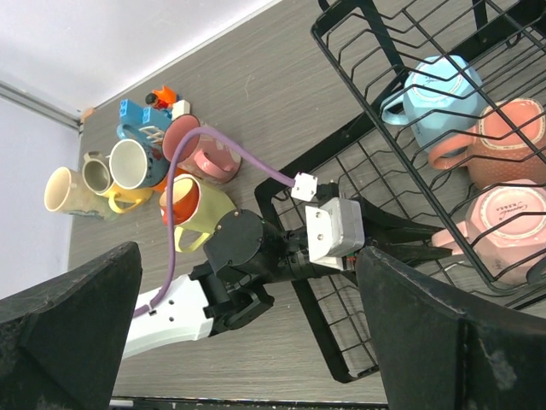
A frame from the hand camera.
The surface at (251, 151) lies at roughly 66.0 centimetres from the camera.
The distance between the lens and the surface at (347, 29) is 62.0 centimetres.
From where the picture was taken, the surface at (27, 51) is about 81.2 centimetres away.
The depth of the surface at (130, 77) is 91.7 centimetres.
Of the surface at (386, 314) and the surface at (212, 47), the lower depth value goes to the surface at (386, 314).
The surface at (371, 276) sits 13.2 centimetres from the camera.
